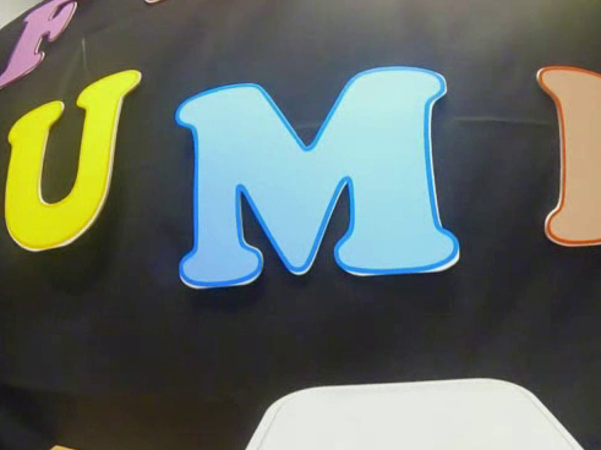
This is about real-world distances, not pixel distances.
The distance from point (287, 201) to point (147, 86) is 0.312 metres.
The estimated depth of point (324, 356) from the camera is 0.469 metres.
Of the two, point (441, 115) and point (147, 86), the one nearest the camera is point (441, 115).
